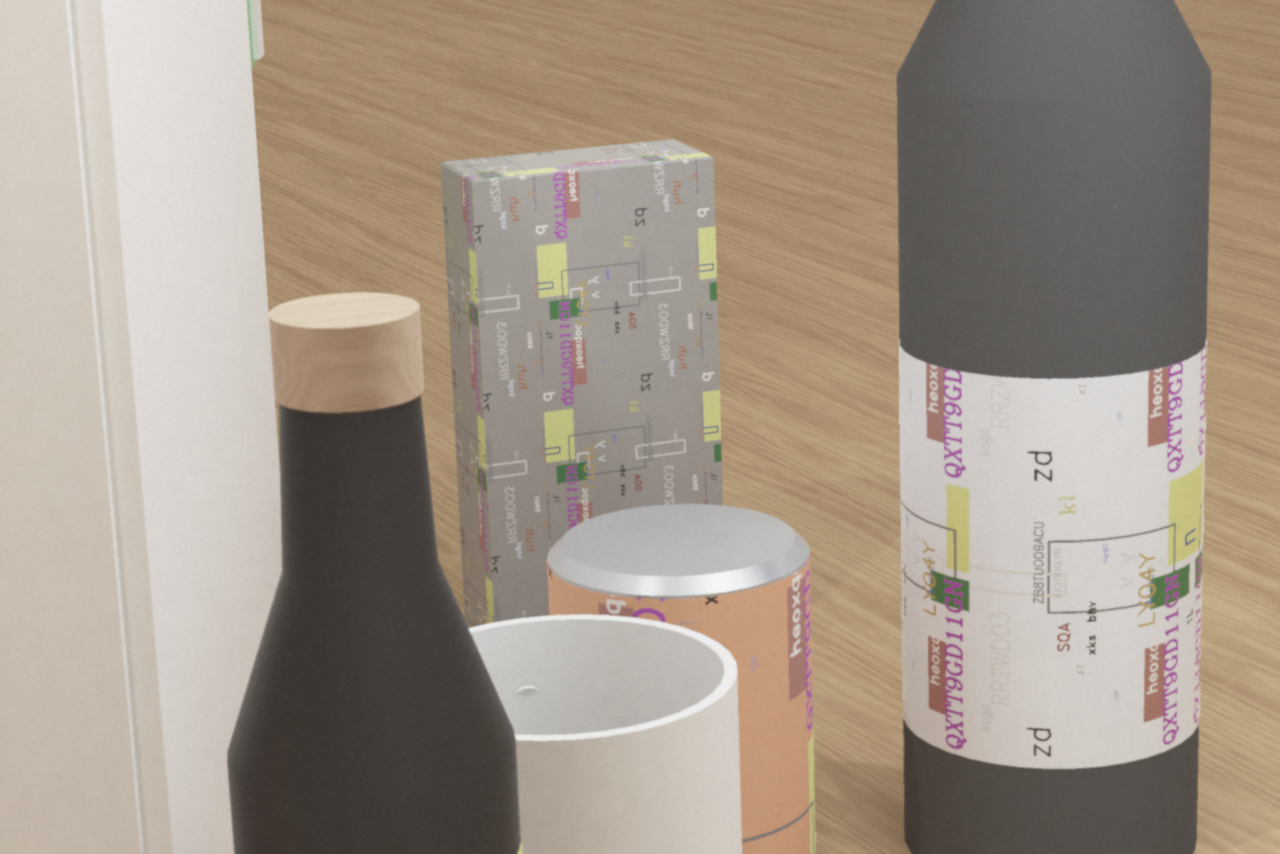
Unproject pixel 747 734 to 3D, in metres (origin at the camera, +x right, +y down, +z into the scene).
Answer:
(0.030, 0.085, 0.806)

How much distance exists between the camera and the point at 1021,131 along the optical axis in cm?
78.8

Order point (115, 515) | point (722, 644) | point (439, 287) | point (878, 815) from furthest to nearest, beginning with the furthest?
point (439, 287) > point (878, 815) > point (722, 644) > point (115, 515)

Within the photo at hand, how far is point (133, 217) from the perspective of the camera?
726mm

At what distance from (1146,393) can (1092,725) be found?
3.83 inches

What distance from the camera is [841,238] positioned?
67.58 inches

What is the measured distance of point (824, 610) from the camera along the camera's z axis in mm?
1092

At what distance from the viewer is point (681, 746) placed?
69.0 centimetres

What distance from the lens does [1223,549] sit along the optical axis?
3.755 feet

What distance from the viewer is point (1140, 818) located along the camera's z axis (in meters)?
0.846

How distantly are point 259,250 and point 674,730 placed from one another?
289 millimetres

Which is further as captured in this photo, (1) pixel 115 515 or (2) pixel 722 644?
(2) pixel 722 644

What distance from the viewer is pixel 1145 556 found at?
824 mm

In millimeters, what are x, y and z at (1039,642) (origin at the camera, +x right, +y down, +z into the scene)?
(113, 61, 826)

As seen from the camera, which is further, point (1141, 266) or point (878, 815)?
point (878, 815)

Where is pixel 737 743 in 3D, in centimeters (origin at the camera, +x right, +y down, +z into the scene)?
(2.4, 7.8, 71.8)

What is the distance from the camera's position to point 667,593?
0.791 meters

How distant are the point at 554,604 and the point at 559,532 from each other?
0.182 metres

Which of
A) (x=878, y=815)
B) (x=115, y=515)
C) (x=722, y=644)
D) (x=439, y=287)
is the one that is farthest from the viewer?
(x=439, y=287)

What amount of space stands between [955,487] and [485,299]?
0.685 feet

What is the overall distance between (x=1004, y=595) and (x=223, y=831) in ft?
0.756

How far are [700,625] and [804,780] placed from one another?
0.215 ft
